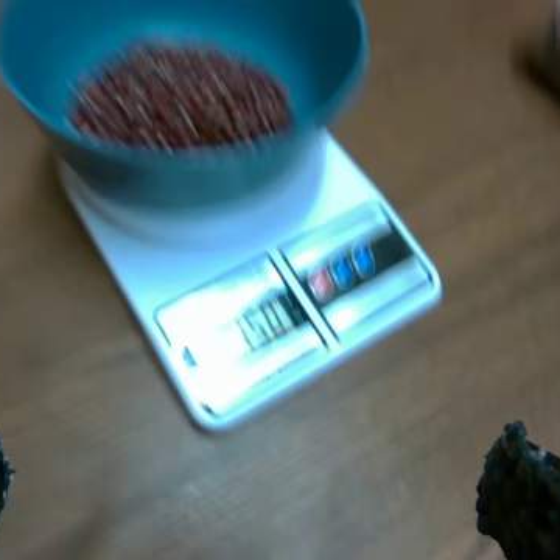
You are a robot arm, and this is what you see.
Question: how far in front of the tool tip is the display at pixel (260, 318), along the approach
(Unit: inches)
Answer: 5.8 inches

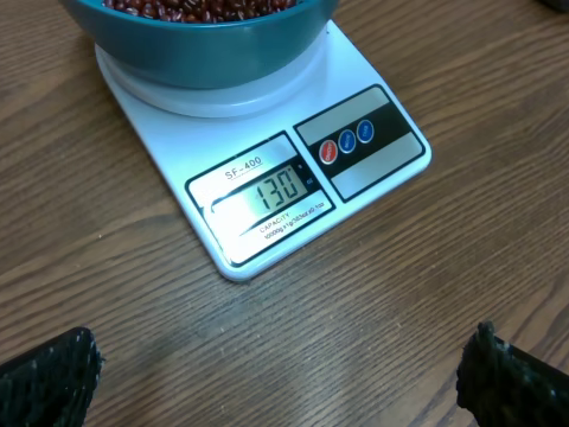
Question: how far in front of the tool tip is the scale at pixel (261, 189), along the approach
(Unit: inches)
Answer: 5.2 inches

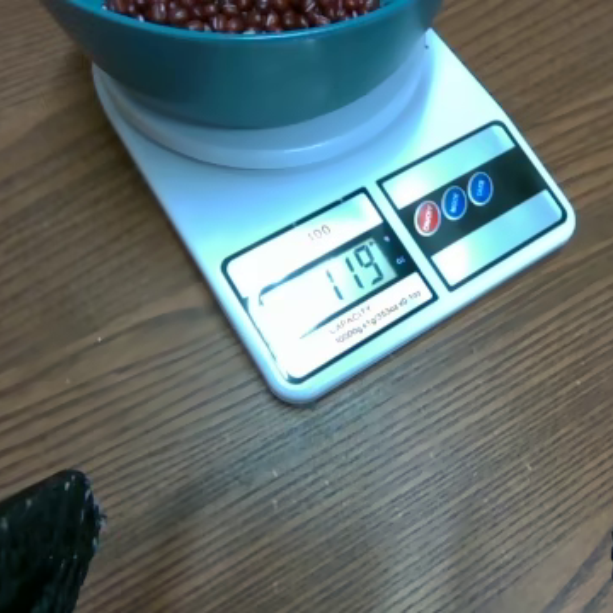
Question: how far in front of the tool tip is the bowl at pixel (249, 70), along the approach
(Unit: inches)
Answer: 4.1 inches

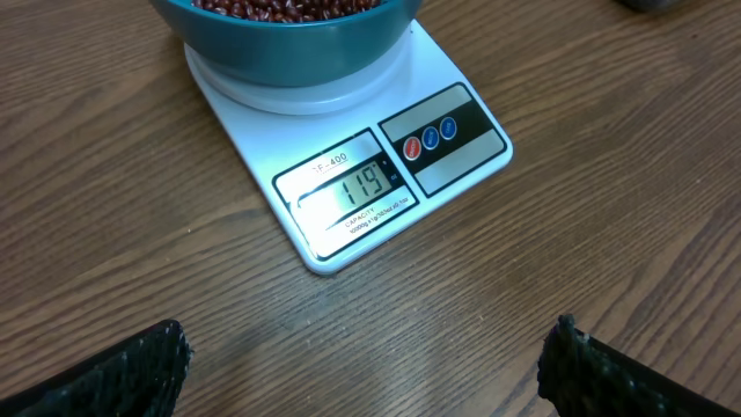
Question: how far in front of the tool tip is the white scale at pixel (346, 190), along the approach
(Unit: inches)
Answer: 5.1 inches

